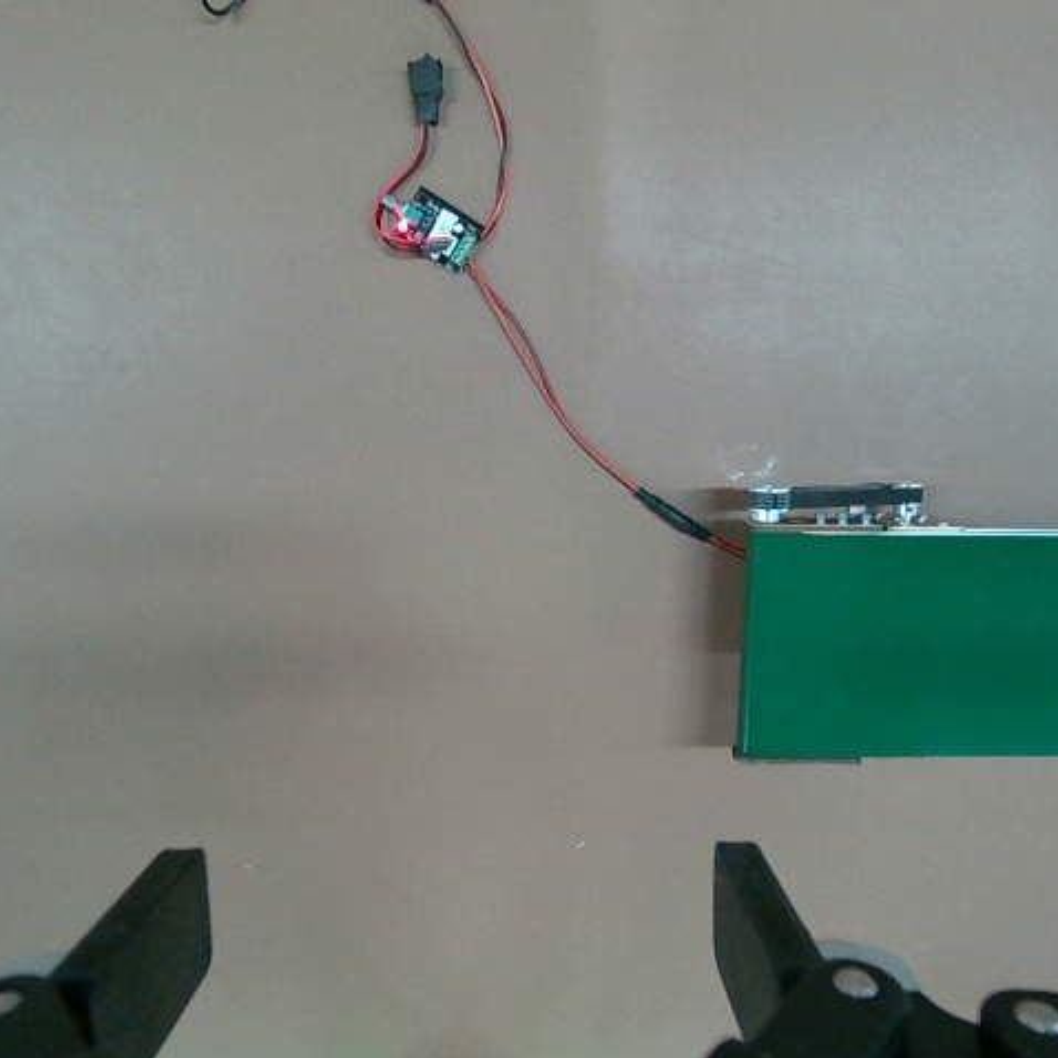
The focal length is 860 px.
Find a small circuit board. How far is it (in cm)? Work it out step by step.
Position in the image: (448, 231)
Opposite edges: (403, 207), (469, 251)
Span in the image = sqrt((469 - 403)^2 + (251 - 207)^2) = 79 px
Physical span ≈ 5.0 cm
Depth = focal length * physical span / span in the image = 860 * 5.0 / 79 = 54.4 cm
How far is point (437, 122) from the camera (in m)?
0.547
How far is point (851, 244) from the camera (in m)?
0.563
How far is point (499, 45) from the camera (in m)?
0.539
